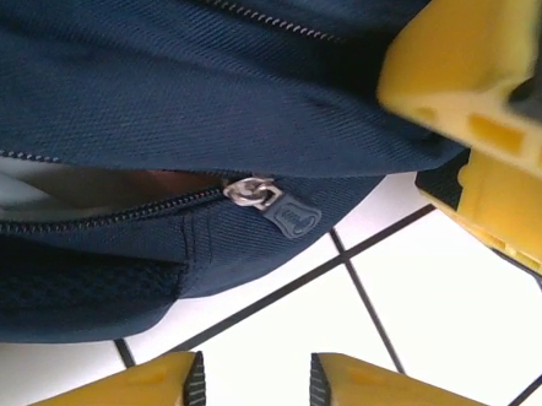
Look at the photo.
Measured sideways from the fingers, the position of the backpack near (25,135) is 5.1 cm left.
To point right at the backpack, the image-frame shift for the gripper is up.
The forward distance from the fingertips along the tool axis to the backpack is 3.1 cm.
